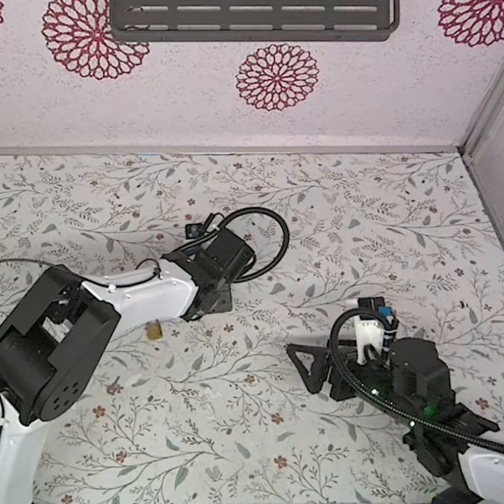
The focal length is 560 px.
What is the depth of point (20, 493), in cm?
63.4
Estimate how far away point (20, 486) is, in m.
0.629
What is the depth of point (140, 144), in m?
1.271
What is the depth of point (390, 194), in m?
1.163
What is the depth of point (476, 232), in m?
1.096
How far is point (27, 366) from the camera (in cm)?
52.7
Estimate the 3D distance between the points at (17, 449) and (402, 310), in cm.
70.7
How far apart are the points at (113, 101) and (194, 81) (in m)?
0.177
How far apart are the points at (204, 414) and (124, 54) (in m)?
0.681
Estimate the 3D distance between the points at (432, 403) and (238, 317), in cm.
37.2
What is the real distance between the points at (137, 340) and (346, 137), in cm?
67.4
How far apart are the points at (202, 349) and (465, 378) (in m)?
0.432
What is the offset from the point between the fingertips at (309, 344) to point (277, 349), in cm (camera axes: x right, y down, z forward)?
-3.6, 2.8, 7.9
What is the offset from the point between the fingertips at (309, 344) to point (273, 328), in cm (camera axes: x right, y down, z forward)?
-4.0, -0.3, 10.0
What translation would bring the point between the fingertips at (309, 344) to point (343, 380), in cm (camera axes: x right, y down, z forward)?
2.2, 2.3, -10.4
